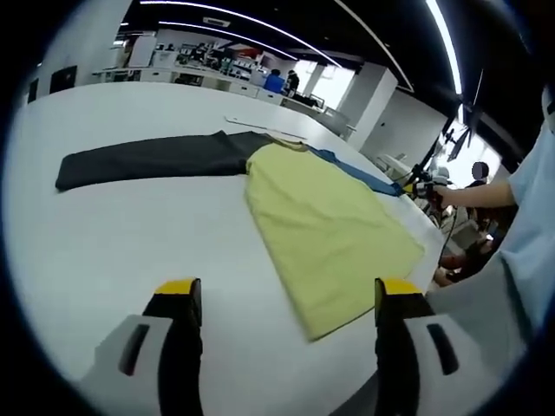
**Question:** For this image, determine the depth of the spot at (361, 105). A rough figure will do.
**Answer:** approximately 3.6m

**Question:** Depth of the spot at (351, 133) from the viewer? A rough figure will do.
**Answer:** approximately 3.8m

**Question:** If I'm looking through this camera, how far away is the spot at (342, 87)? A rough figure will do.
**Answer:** approximately 4.6m

